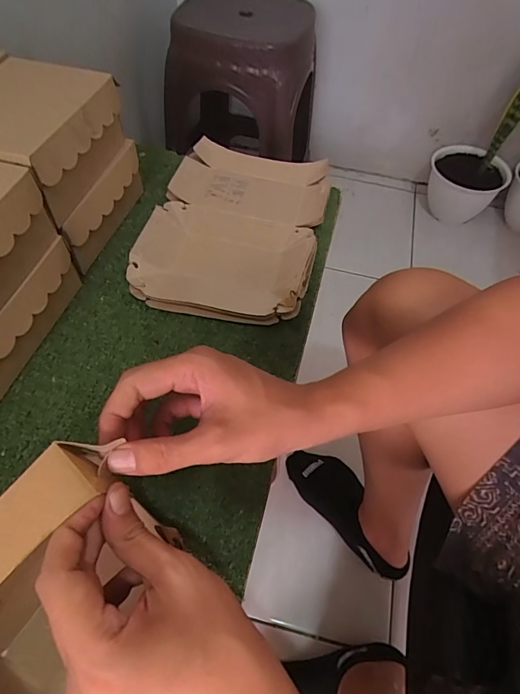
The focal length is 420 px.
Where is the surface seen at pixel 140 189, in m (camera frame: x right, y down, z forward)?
(-0.163, -0.215, 0.569)

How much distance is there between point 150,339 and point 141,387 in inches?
7.89

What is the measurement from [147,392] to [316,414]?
11.4cm

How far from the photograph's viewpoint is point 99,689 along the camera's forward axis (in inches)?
7.36

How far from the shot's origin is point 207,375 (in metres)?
0.275

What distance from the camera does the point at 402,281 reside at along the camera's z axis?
45.5 cm

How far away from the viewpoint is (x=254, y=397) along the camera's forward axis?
0.272m

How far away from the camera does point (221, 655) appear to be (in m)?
0.215

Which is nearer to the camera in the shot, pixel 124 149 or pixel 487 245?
pixel 124 149

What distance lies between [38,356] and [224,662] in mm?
349

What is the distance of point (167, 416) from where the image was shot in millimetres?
336

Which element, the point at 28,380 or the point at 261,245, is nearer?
the point at 28,380

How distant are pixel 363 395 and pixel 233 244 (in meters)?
0.311

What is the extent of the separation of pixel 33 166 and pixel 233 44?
0.666 m

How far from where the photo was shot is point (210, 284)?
1.628 feet

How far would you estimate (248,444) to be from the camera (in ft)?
0.861

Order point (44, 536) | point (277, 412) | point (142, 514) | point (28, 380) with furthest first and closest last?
point (28, 380)
point (142, 514)
point (277, 412)
point (44, 536)

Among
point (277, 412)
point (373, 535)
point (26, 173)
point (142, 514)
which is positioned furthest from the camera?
point (373, 535)

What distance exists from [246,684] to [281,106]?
1.015 meters

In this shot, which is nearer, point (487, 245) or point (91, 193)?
point (91, 193)

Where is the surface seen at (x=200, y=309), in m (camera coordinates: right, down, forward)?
(-0.067, -0.043, 0.472)

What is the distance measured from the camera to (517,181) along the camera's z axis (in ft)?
3.785

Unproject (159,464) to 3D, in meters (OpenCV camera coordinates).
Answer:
(-0.061, 0.071, 0.251)
